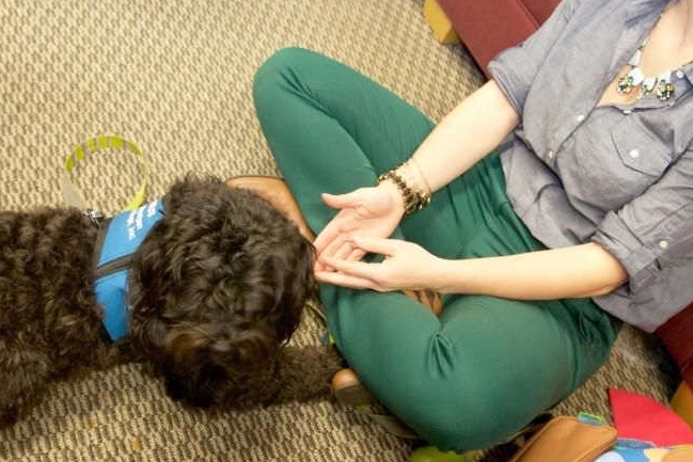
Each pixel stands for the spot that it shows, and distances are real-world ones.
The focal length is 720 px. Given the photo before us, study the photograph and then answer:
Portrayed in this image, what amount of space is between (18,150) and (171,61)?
437 mm

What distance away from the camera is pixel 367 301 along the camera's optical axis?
127cm

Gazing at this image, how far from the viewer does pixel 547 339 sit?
124 centimetres

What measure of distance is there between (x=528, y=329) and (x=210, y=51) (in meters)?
1.11

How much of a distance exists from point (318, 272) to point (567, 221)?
0.46m

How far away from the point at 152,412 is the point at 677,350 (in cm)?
109

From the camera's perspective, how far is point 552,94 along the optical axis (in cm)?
127

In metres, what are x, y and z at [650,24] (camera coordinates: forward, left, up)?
(1.20, -0.53, 0.36)

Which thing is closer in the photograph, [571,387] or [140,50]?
[571,387]

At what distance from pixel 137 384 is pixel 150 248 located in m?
0.41

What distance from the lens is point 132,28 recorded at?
1852mm

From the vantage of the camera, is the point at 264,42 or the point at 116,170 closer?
the point at 116,170

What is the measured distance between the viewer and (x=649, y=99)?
1160 mm

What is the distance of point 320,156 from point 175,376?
48 centimetres

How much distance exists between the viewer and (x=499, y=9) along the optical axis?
1.79 meters

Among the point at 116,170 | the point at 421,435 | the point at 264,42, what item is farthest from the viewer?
the point at 264,42

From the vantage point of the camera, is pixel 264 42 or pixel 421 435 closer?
pixel 421 435

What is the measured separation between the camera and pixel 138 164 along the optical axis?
1.65 m

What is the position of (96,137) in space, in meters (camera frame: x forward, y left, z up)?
(1.64, 0.57, 0.21)

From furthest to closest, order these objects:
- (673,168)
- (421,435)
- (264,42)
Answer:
(264,42) → (421,435) → (673,168)

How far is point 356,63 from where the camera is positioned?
195cm

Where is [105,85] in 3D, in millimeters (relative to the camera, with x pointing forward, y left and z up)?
(1735, 581, 351)

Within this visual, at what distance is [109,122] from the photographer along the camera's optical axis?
1683 millimetres
